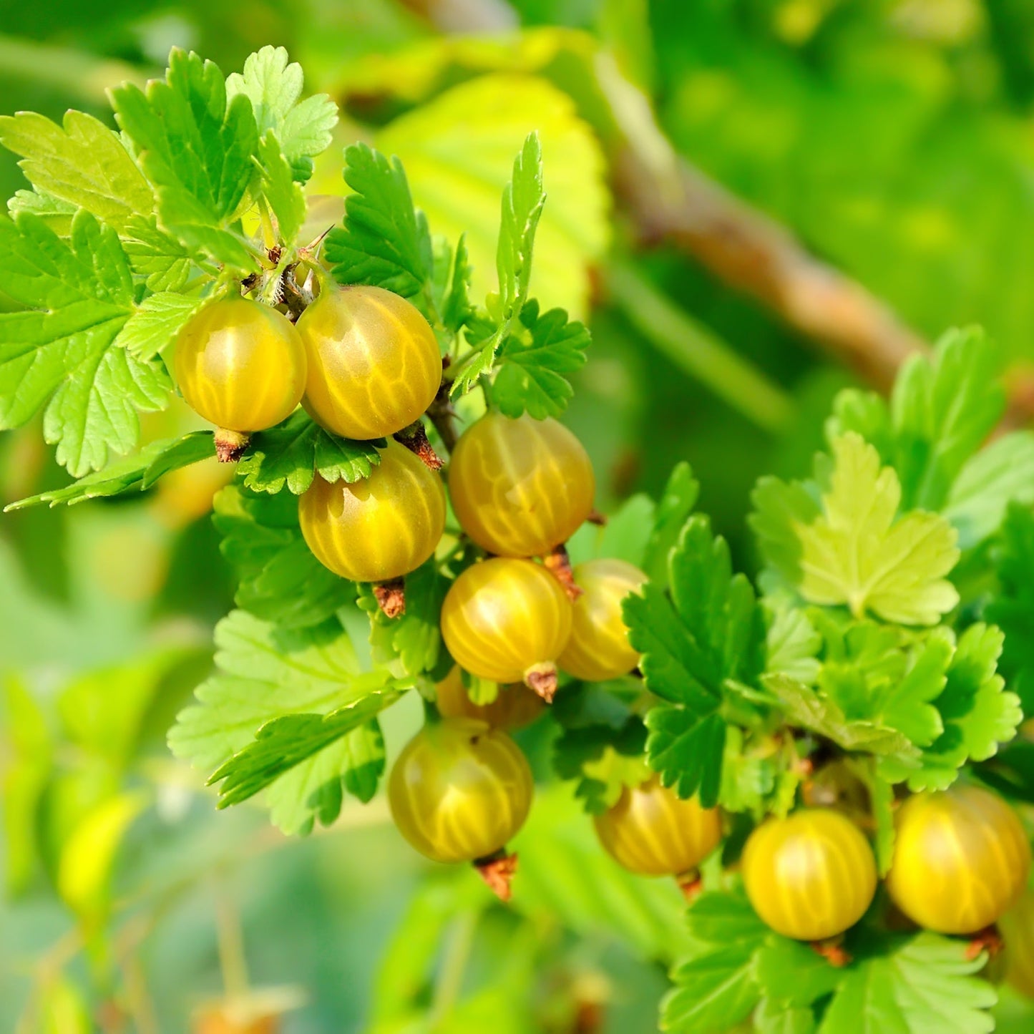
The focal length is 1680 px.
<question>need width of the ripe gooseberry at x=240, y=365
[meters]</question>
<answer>0.016 meters</answer>
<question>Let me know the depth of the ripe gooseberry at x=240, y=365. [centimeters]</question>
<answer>19.4 centimeters</answer>
